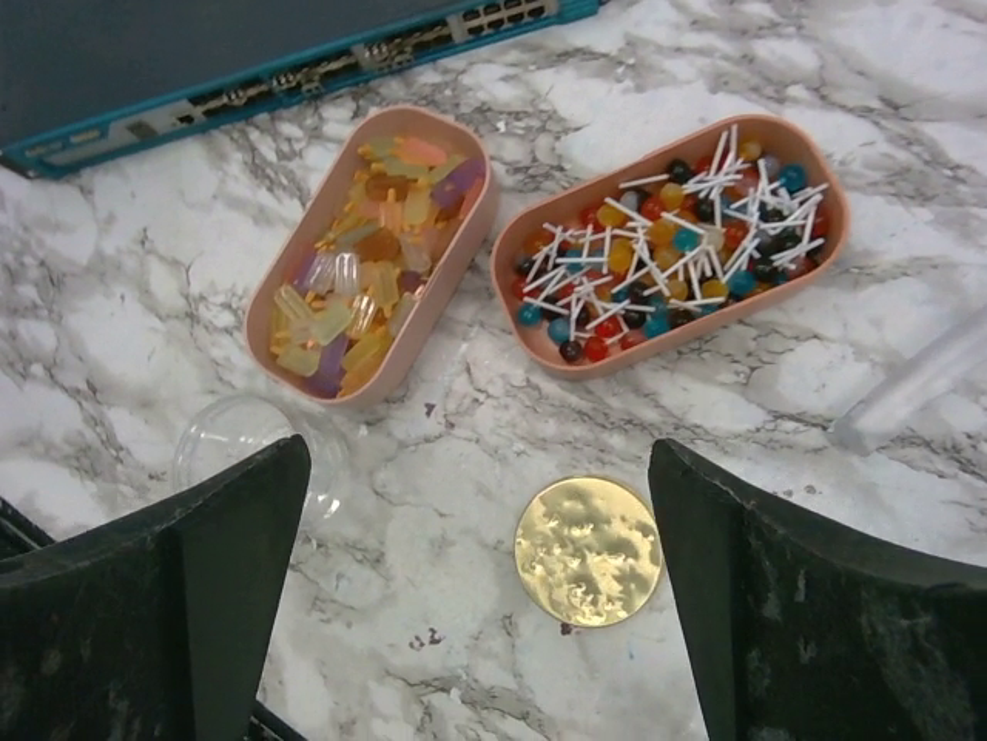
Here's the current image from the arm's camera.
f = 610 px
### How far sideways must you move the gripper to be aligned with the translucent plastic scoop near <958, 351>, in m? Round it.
right 0.25

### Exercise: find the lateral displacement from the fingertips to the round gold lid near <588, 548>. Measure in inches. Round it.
right 2

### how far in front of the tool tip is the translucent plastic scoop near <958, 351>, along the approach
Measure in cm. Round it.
13

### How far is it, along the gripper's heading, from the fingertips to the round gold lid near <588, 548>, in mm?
63

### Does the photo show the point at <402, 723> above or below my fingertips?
below

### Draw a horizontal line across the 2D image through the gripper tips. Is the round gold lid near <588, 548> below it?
yes

